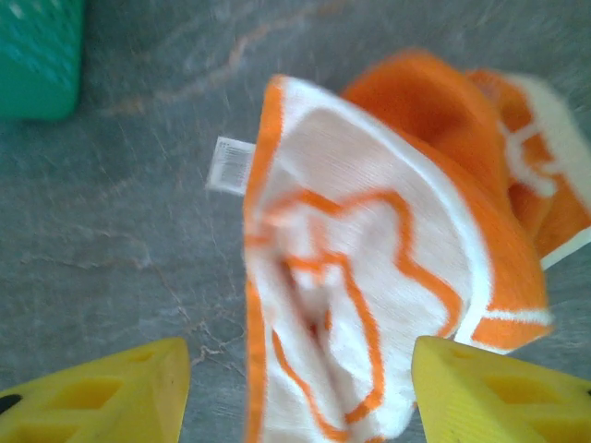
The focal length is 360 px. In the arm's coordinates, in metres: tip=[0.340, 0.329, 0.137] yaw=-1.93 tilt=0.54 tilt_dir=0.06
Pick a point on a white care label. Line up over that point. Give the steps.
White care label: pixel (233, 156)
Where the gripper would land: (339, 300)
Gap right in the picture ~ -0.068 m
Gap up in the picture ~ 0.077 m
Picture right, in the arm's axes = (cos(yaw), sin(yaw)) = (cos(-1.93), sin(-1.93)) = (-0.352, -0.936)
Picture up, in the arm's axes = (-sin(yaw), cos(yaw)) = (0.936, -0.352)
Move = gap right * picture right + gap up * picture up = -0.068 * (-0.352, -0.936) + 0.077 * (0.936, -0.352) = (0.096, 0.037) m
New position = tip + move = (0.340, 0.329) + (0.096, 0.037) = (0.436, 0.366) m
Distance to move = sqrt(0.096**2 + 0.037**2) = 0.103 m
Lined up before moving (within 0.02 m)? 0.103 >= 0.02, so no
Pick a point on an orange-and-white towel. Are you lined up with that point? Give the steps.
Orange-and-white towel: pixel (411, 202)
Where the gripper would land: (339, 300)
Gap right in the picture ~ 0.032 m
Gap up in the picture ~ 0.044 m
Picture right, in the arm's axes = (cos(yaw), sin(yaw)) = (cos(-1.93), sin(-1.93)) = (-0.352, -0.936)
Picture up, in the arm's axes = (-sin(yaw), cos(yaw)) = (0.936, -0.352)
Move = gap right * picture right + gap up * picture up = 0.032 * (-0.352, -0.936) + 0.044 * (0.936, -0.352) = (0.030, -0.045) m
New position = tip + move = (0.340, 0.329) + (0.030, -0.045) = (0.370, 0.284) m
Distance to move = sqrt(0.030**2 + (-0.045)**2) = 0.054 m
Lined up (within 0.02 m)? 0.054 >= 0.02, so no
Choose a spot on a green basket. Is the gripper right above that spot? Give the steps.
Green basket: pixel (40, 29)
Where the gripper would land: (339, 300)
Gap right in the picture ~ -0.161 m
Gap up in the picture ~ 0.142 m
Picture right, in the arm's axes = (cos(yaw), sin(yaw)) = (cos(-1.93), sin(-1.93)) = (-0.352, -0.936)
Picture up, in the arm's axes = (-sin(yaw), cos(yaw)) = (0.936, -0.352)
Move = gap right * picture right + gap up * picture up = -0.161 * (-0.352, -0.936) + 0.142 * (0.936, -0.352) = (0.190, 0.101) m
New position = tip + move = (0.340, 0.329) + (0.190, 0.101) = (0.530, 0.430) m
Distance to move = sqrt(0.190**2 + 0.101**2) = 0.215 m
Lined up (within 0.02 m)? 0.215 >= 0.02, so no
